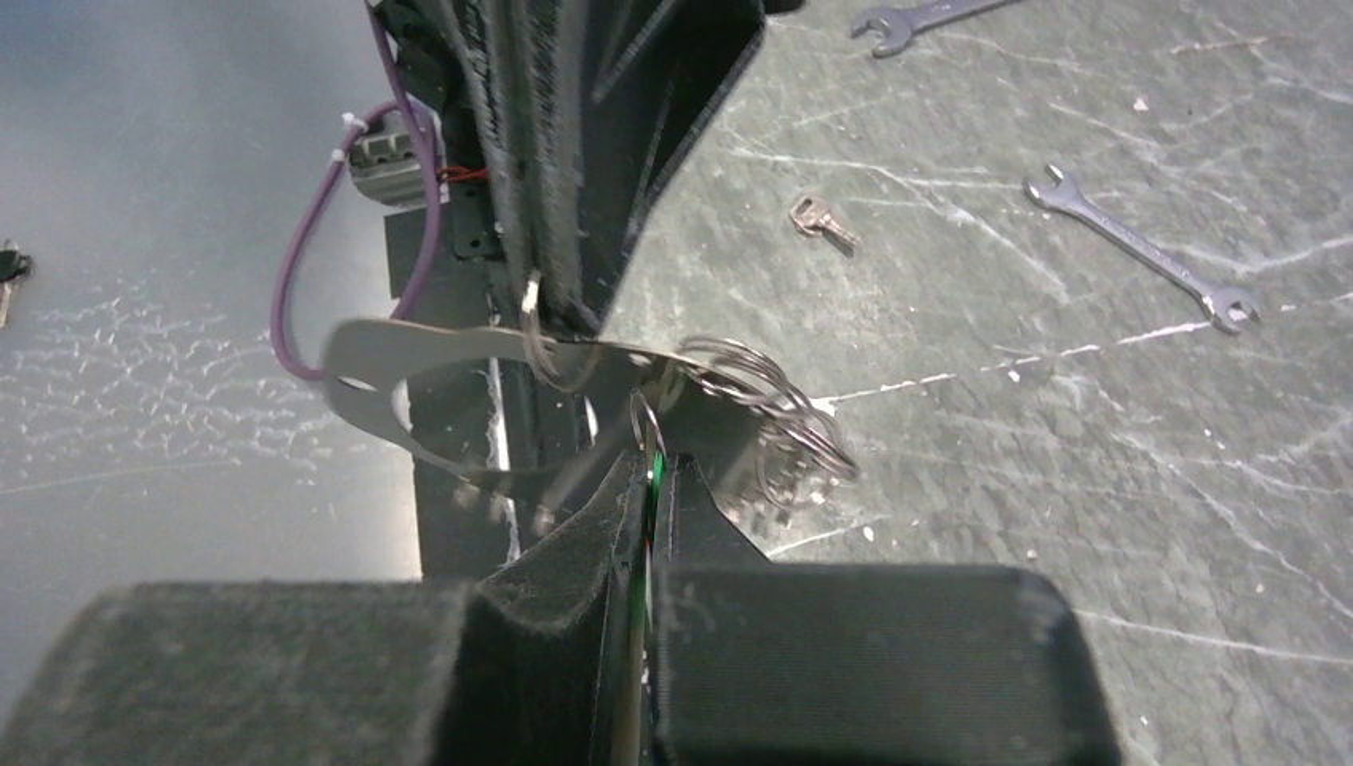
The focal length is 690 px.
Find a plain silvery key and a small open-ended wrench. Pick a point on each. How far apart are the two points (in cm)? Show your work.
Plain silvery key: at (809, 214), depth ≈ 47.8 cm
Small open-ended wrench: at (1224, 299), depth ≈ 45.6 cm
Gap in the image plane ≈ 28.0 cm
Depth gap = 47.8 − 45.6 = 2.2 cm
Distance = √(gap in the image plane² + depth gap²) = √(28.0² + 2.2²) = 28.1 cm
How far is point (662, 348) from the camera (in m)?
0.443
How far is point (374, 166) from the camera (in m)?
0.476
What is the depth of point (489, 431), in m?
0.418
